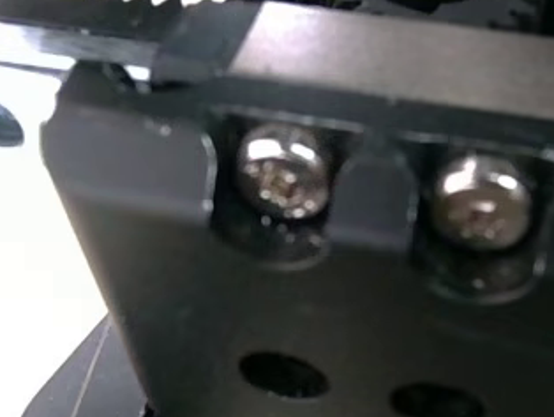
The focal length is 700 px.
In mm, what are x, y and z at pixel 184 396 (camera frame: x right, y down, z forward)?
(-8, 16, 59)

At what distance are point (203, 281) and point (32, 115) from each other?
23mm

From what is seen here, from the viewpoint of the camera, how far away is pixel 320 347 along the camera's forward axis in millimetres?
52

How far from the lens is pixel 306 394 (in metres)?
0.057

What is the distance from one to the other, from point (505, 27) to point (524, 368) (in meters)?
0.027

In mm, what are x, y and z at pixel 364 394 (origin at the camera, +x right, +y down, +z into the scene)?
(7, 15, 54)

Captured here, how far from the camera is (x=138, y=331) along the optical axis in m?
0.056

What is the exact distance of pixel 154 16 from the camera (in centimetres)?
6.1

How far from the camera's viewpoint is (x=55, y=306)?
0.109 m

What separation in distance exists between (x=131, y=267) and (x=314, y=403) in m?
0.018

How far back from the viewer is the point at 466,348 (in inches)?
1.94

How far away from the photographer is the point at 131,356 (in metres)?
0.058

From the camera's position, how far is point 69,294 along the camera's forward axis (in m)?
0.110

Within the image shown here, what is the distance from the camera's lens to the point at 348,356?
0.052 metres

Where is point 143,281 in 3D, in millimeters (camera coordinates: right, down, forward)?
(-10, 5, 53)
